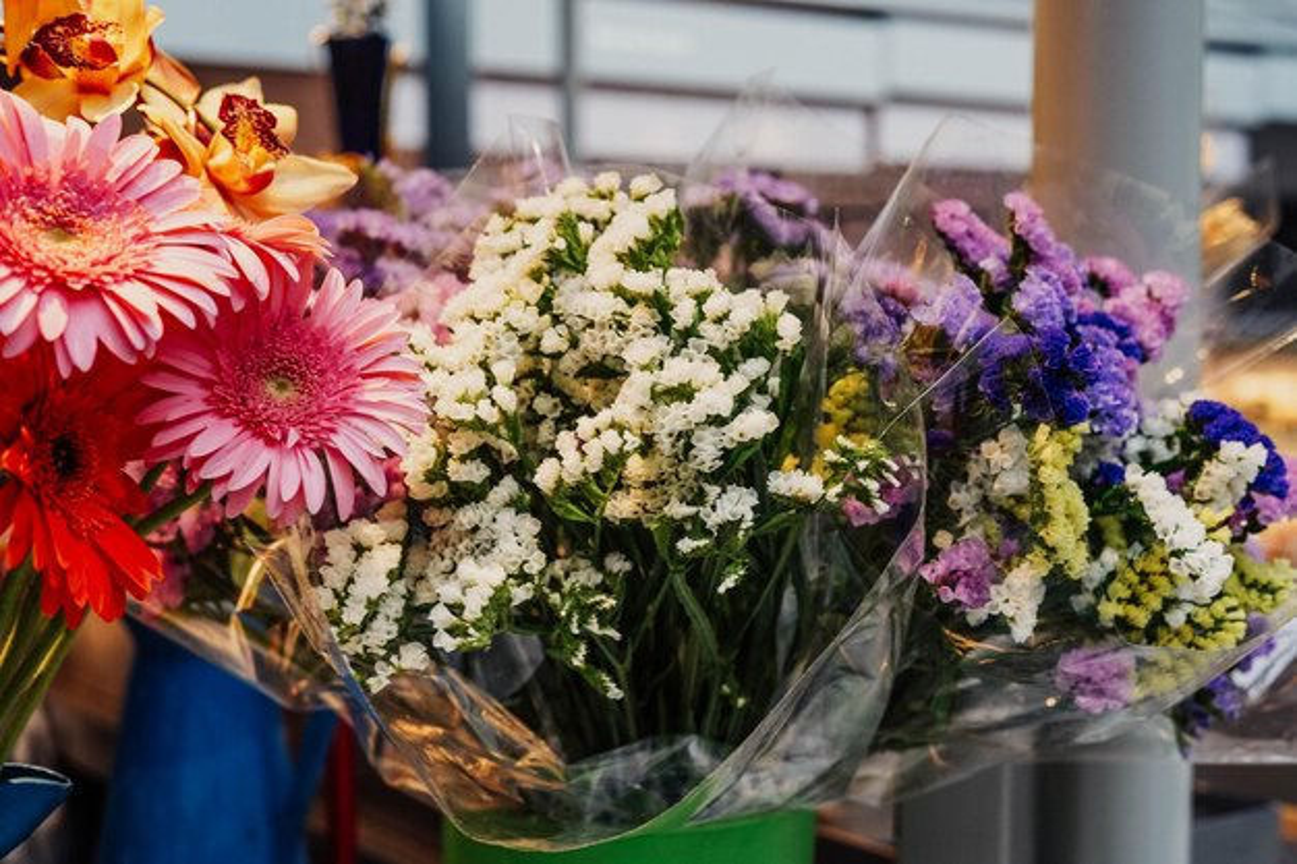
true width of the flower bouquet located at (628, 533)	24.3 cm
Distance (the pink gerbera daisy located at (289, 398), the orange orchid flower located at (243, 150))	11.0 cm
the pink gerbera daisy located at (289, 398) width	9.8 cm
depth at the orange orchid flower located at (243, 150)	95.3 cm
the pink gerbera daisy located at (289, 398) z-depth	90.3 cm
